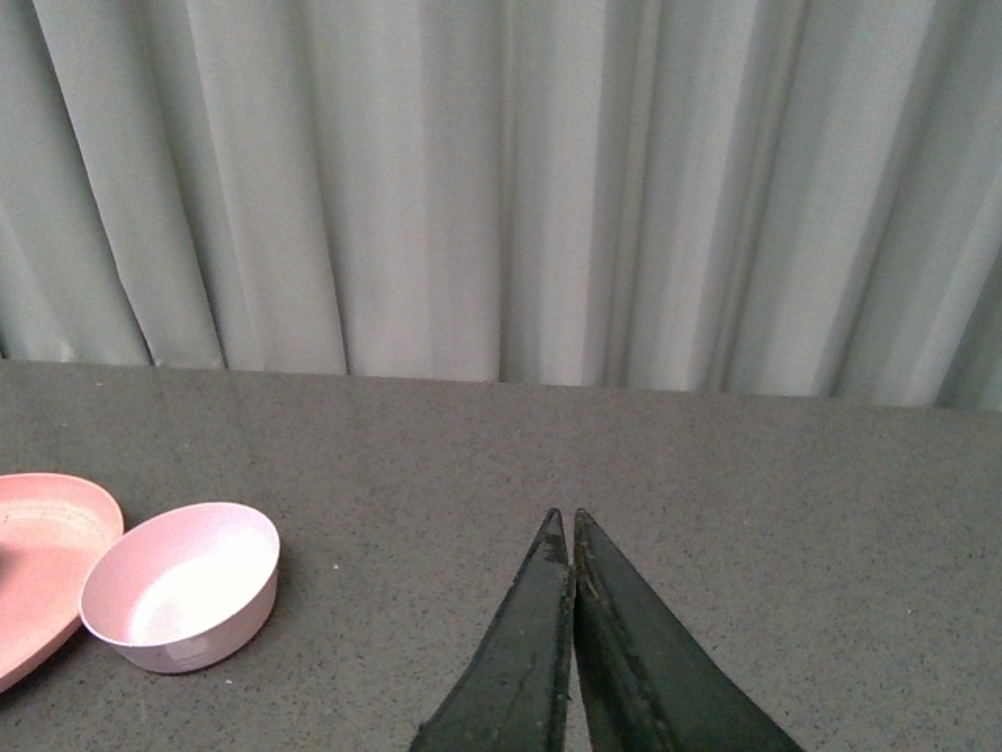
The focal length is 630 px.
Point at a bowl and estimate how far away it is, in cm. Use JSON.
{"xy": [179, 594], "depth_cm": 44.3}
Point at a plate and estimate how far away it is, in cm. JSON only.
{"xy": [60, 520], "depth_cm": 50.9}
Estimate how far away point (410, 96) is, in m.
0.553
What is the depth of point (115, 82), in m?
0.550
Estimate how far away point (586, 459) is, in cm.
59.2
